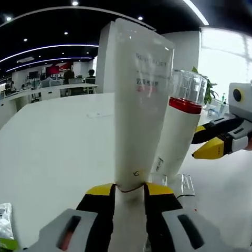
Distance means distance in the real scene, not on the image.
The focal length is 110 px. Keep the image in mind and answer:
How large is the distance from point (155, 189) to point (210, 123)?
0.563ft

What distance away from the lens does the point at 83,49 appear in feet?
13.72

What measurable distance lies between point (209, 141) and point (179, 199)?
0.09 meters

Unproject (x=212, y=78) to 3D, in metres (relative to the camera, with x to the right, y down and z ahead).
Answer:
(1.625, -0.942, 1.466)

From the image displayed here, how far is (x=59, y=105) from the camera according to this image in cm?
53.9

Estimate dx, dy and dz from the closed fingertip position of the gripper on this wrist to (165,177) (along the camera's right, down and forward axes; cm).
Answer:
(6.0, 1.9, 2.5)

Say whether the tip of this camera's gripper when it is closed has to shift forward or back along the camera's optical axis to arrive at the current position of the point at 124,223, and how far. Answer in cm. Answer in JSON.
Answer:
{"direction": "back", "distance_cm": 2.8}

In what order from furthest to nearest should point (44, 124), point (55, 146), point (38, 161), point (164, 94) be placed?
point (44, 124) → point (55, 146) → point (38, 161) → point (164, 94)

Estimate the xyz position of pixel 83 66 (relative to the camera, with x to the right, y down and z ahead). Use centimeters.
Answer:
(-210.9, -303.3, 468.1)

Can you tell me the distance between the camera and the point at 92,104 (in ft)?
1.91

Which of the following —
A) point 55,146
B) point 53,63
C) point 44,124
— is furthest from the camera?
point 53,63

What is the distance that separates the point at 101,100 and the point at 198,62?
2099 millimetres

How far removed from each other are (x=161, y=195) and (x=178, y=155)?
0.251 ft

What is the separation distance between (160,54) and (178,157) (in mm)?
129

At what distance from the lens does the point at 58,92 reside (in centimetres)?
172.3

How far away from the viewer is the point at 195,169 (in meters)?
0.18

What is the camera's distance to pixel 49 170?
0.15 m

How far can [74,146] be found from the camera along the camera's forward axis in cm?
22.8

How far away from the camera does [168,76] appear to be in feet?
0.26

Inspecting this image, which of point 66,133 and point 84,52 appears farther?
point 84,52

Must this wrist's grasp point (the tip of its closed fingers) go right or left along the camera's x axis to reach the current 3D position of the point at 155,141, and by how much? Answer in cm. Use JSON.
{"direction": "right", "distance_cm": 2.8}

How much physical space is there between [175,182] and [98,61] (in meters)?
3.05

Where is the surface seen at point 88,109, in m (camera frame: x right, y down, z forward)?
(-0.174, -0.078, 0.492)

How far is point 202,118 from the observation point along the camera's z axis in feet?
1.90

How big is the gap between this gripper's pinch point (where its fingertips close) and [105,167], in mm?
73

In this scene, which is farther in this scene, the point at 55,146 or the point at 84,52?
the point at 84,52

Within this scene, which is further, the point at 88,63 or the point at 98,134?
the point at 88,63
